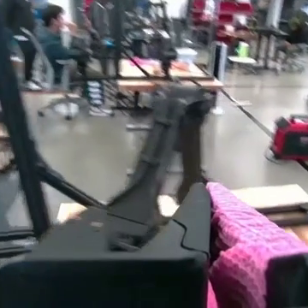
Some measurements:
Q: delta depth the spot at (281, 35) vs the bandage seen at (238, 235)?
A: The spot at (281, 35) sits deeper in the scene than the bandage seen at (238, 235), by 5.03 metres.
Q: delta depth the spot at (232, 99) vs the spot at (207, 142)?
A: The spot at (232, 99) sits deeper in the scene than the spot at (207, 142), by 1.32 metres.
Q: delta depth the spot at (133, 75) vs the spot at (252, 235)?
A: The spot at (133, 75) sits deeper in the scene than the spot at (252, 235), by 2.31 metres.
Q: delta depth the spot at (186, 94) vs the spot at (227, 275)?
A: The spot at (186, 94) sits deeper in the scene than the spot at (227, 275), by 0.38 metres.
